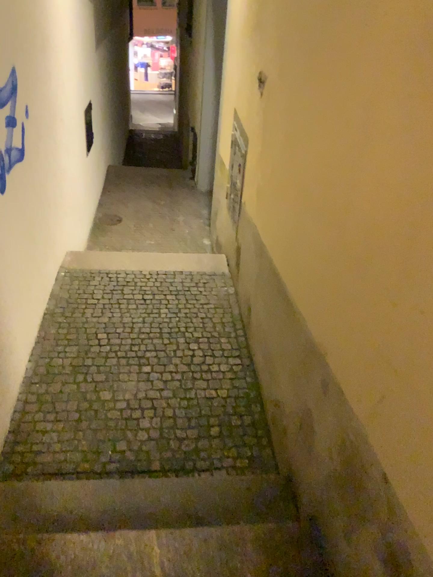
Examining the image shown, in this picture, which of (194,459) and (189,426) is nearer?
(194,459)

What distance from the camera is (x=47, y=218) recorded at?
324 centimetres

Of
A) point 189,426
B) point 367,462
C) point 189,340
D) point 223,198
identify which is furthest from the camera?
point 223,198

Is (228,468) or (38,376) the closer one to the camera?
(228,468)

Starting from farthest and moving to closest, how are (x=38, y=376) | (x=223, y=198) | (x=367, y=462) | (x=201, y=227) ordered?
(x=201, y=227), (x=223, y=198), (x=38, y=376), (x=367, y=462)

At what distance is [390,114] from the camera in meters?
1.20

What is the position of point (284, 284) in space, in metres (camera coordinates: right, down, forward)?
(0.32, 0.01, 2.22)

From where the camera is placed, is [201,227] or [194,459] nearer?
[194,459]

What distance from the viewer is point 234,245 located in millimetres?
3830

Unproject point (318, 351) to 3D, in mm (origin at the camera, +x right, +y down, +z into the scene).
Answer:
(380, 257, 1764)

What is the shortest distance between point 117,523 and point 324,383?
3.10 ft

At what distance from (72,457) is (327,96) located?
1.91m

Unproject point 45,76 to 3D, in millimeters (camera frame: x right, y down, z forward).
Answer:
(-1131, -1364, 3154)

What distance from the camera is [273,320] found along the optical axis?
240 cm

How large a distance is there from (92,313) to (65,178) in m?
1.23

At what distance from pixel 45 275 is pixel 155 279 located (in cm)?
93

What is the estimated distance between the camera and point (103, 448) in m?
2.31

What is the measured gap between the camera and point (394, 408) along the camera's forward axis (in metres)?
1.17

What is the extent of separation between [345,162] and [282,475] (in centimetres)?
138

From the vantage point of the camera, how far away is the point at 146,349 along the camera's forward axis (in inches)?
119

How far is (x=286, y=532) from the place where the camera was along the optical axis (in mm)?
1698

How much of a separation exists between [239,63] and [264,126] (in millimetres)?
1450

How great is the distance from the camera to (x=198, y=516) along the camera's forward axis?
1860 mm
